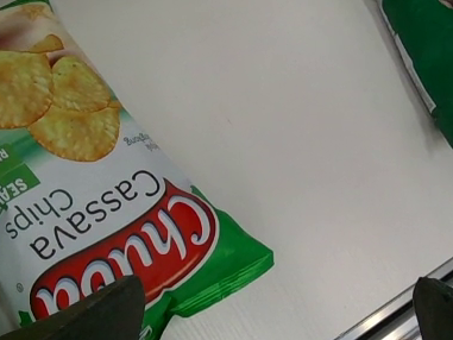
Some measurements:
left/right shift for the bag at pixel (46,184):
6 in left.
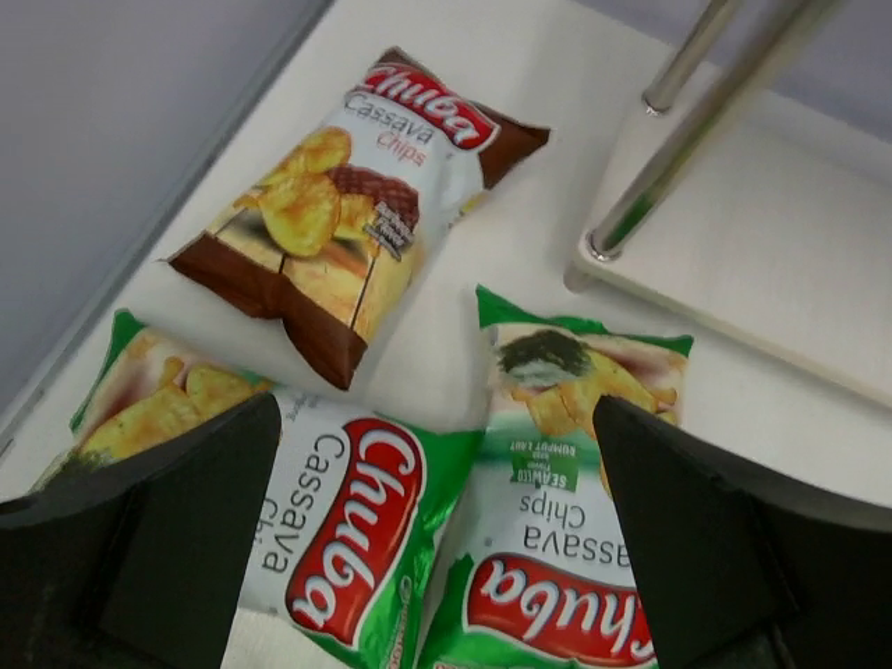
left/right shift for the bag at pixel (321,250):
3 in left.
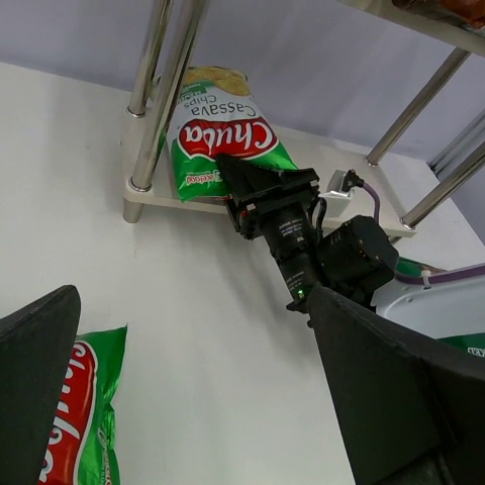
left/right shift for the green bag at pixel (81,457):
3 in left.
